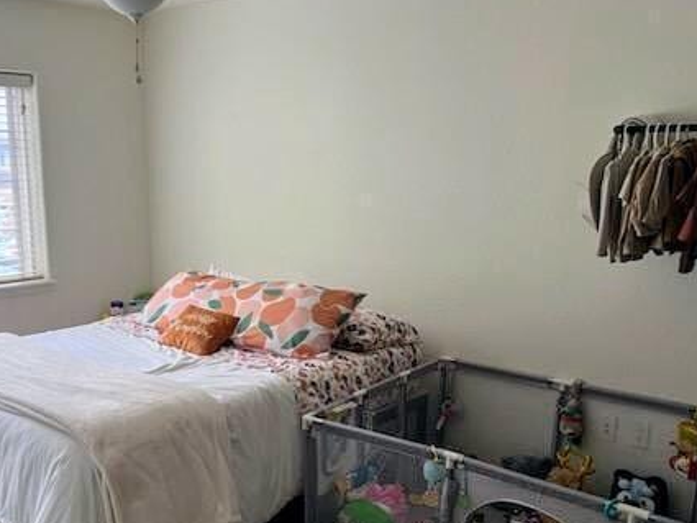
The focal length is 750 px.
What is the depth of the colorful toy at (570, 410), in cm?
323.8
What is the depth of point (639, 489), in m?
2.980
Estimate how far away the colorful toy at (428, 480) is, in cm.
249.4
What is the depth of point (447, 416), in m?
3.609
